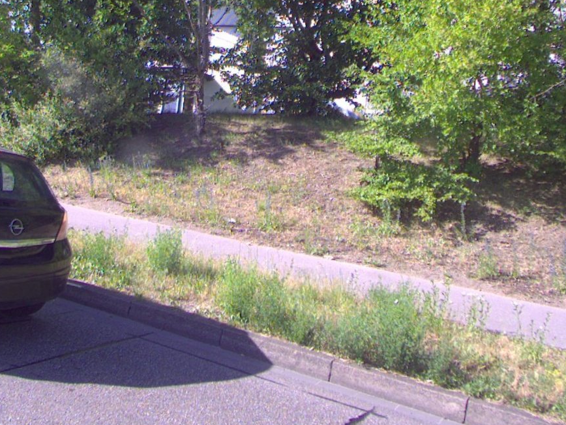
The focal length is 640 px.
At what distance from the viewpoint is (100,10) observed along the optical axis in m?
15.5

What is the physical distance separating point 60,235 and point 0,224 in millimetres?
503

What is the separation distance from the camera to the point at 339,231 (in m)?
10.5

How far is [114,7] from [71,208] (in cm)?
1437

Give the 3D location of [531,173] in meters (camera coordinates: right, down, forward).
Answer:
(4.42, -0.70, 12.10)

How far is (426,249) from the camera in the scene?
992 cm

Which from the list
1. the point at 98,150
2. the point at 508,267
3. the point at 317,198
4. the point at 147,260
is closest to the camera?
the point at 147,260

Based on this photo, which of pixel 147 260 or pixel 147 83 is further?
pixel 147 83

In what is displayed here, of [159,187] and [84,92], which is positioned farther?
[84,92]

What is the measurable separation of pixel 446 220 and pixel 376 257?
1.90 m

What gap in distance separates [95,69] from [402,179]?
26.5 ft

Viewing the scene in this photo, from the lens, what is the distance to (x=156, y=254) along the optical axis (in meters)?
6.95

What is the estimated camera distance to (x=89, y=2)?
16.6m

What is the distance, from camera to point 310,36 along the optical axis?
16430mm

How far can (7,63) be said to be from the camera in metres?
14.4

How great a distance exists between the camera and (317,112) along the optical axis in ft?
55.2

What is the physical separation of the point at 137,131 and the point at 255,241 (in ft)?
20.0

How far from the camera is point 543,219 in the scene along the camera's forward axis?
10698 mm

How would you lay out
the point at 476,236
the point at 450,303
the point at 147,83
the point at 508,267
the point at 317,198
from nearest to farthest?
the point at 450,303 → the point at 508,267 → the point at 476,236 → the point at 317,198 → the point at 147,83

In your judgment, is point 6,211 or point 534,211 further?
point 534,211

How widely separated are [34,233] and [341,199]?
25.4 feet

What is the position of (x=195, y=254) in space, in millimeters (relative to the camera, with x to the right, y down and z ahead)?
(-1078, 489, 7864)

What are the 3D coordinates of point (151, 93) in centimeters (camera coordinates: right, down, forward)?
(-351, -305, 1672)
